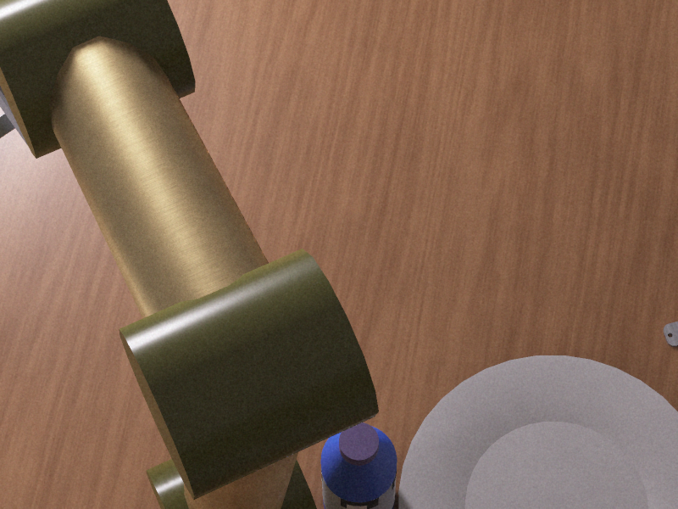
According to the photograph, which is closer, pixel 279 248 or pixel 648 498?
pixel 648 498

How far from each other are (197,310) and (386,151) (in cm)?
81.4

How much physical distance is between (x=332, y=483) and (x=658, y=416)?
0.297 m

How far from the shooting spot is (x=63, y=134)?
3.338ft

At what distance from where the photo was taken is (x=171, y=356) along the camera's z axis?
883mm

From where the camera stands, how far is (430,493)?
1.557 metres

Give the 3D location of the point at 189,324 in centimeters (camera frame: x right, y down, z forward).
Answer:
(-7.0, 3.3, 89.5)

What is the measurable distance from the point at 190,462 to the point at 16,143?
2.866 feet

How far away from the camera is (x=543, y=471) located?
1.572 metres

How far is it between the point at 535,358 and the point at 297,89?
33.4cm

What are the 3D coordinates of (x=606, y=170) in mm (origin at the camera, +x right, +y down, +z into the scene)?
(236, -74, 1689)

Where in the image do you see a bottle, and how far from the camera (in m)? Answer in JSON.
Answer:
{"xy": [358, 469], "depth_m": 1.444}

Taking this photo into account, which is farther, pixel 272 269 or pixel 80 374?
pixel 80 374

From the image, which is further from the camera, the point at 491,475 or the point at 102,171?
the point at 491,475

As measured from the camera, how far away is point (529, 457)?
1.577 m

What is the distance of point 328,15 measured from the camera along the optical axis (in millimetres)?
1757

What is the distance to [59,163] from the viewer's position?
66.82 inches

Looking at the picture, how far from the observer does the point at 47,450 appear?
1.588m
